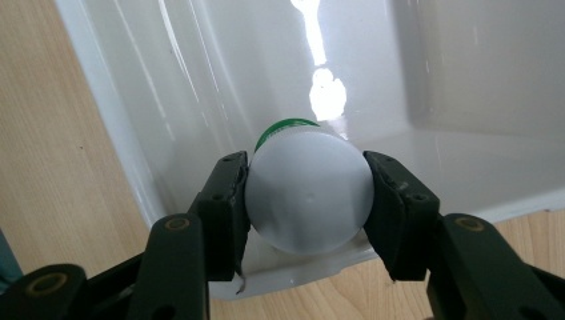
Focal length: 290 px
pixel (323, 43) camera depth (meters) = 0.20
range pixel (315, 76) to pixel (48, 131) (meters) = 0.19
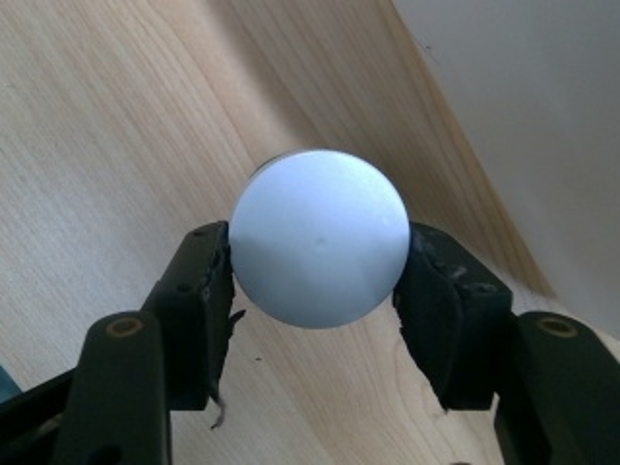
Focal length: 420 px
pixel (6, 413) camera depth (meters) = 0.06
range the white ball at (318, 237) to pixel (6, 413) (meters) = 0.06
